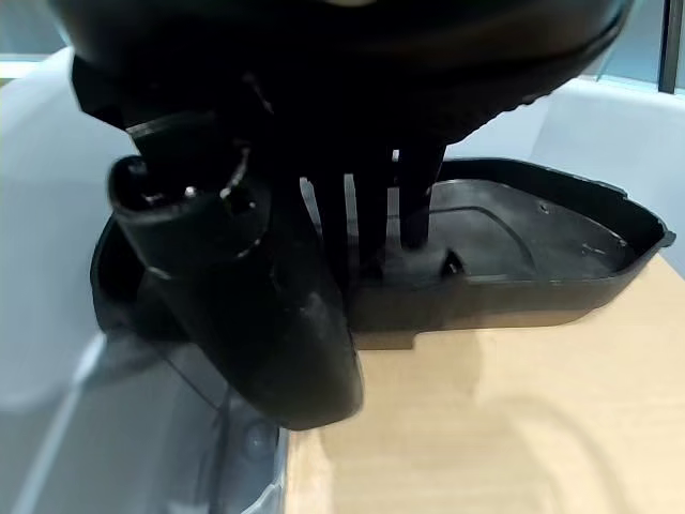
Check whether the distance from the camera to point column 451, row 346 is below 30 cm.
yes

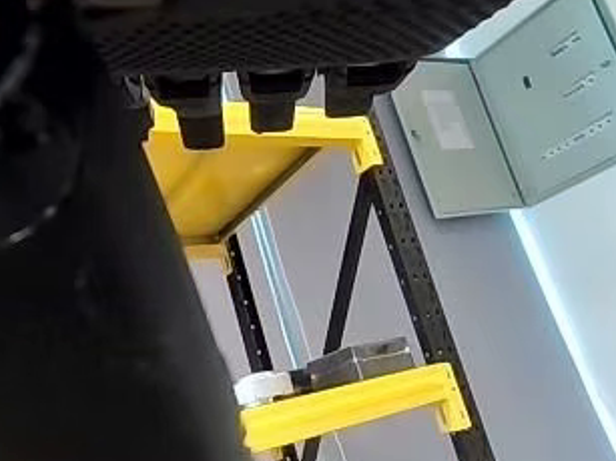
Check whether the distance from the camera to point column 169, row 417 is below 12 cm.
yes

